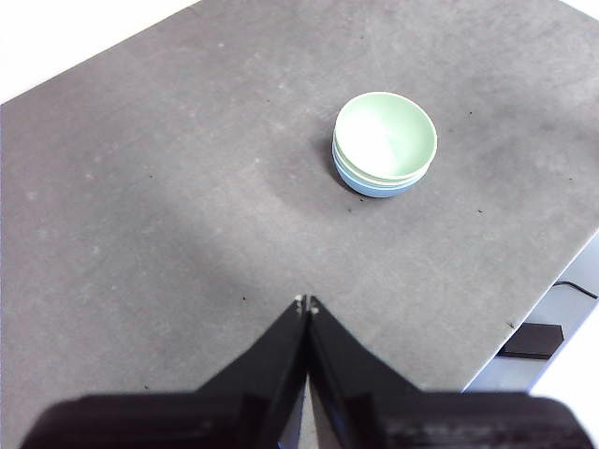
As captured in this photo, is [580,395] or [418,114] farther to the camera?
[418,114]

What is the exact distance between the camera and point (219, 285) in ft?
1.809

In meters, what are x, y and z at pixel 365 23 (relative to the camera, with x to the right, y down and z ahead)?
(0.114, -0.389, 0.823)

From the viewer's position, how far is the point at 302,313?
11.6 cm

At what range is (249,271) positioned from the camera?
56.2 cm

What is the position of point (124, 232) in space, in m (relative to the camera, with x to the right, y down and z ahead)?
(-0.251, 0.010, 0.590)

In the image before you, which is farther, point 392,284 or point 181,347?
point 392,284

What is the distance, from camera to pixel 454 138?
2.238 ft

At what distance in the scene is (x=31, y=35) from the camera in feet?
2.156

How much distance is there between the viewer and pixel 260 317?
0.530 metres

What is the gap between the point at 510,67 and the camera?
76.6 cm

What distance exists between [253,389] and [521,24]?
95.9 centimetres

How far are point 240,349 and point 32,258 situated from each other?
1.016 feet

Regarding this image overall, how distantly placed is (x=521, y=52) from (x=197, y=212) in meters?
0.654

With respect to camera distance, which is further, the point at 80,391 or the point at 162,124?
the point at 162,124

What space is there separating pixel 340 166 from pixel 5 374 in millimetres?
490

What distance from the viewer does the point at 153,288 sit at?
0.549 meters

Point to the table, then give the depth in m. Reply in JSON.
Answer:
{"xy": [169, 235], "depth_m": 0.588}
